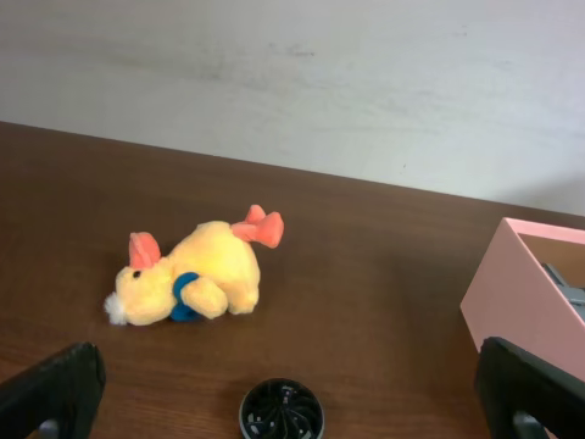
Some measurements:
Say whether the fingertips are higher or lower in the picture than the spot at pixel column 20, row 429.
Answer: Higher.
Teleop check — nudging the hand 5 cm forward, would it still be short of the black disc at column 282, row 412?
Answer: Yes.
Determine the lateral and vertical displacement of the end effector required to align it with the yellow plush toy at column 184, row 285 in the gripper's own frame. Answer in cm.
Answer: Left by 8.0 cm, then down by 10.0 cm.
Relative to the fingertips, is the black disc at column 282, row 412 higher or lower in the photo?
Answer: Lower.
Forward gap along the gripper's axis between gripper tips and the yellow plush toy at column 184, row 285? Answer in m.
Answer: Approximately 0.170 m.
